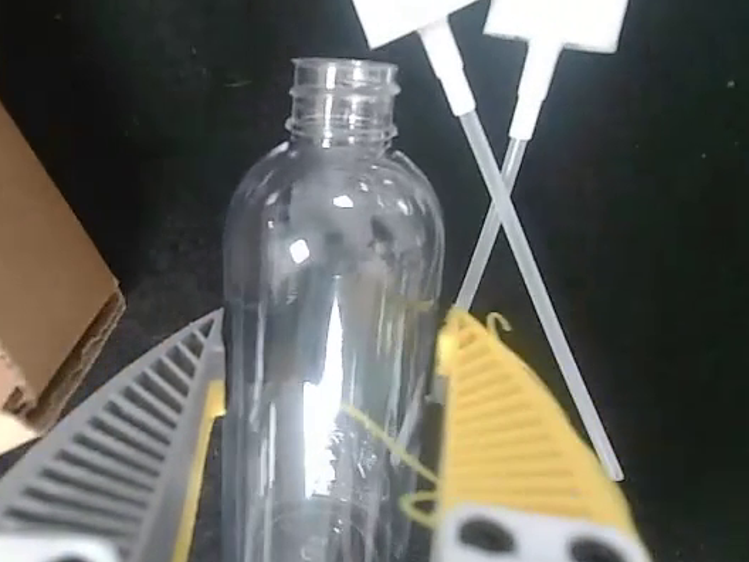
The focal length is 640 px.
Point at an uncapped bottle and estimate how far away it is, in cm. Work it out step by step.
Location: (335, 223)
Edge pixels: (222, 323), (437, 325)
Size in the image = √((437 - 222)² + (325 - 323)²) = 215 px
Physical size ≈ 4.1 cm
Depth = focal length × physical size / size in the image = 640 × 4.1 / 215 = 12.2 cm
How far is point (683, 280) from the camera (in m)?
0.15
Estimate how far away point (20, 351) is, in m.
0.10
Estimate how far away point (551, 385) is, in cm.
15.8
